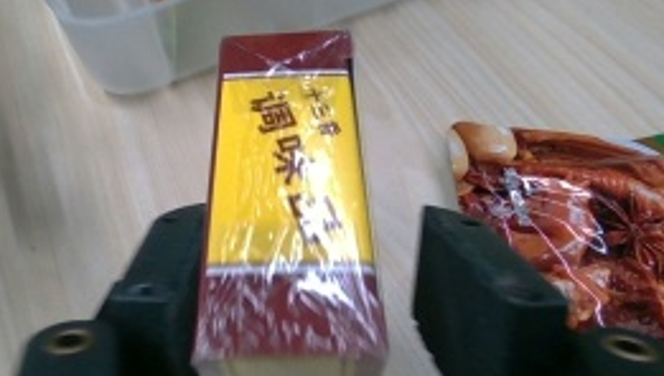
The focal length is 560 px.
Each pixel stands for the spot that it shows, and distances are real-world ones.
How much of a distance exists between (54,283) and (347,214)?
0.535 ft

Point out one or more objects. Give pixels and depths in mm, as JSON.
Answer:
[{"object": "small box", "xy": [288, 168], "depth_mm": 80}]

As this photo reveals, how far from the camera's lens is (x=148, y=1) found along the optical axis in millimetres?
293

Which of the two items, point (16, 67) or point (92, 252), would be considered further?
point (16, 67)

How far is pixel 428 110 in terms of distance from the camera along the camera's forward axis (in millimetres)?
256

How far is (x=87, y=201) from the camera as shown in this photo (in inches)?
8.56

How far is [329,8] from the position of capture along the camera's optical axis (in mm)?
274

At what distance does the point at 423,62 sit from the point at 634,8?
11.6 cm

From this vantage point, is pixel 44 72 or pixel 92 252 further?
pixel 44 72

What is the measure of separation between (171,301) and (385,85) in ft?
0.694

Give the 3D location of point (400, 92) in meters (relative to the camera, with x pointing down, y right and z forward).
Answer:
(-0.044, 0.030, 0.262)

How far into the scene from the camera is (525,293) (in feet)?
0.249

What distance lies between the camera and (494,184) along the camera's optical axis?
223mm

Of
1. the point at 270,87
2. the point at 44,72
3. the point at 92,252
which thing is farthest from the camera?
the point at 44,72

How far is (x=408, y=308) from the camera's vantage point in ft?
0.648

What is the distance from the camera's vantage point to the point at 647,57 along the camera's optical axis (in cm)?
28.2

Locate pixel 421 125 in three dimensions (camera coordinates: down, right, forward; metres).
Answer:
(-0.027, 0.038, 0.250)

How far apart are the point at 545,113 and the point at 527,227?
0.232 feet
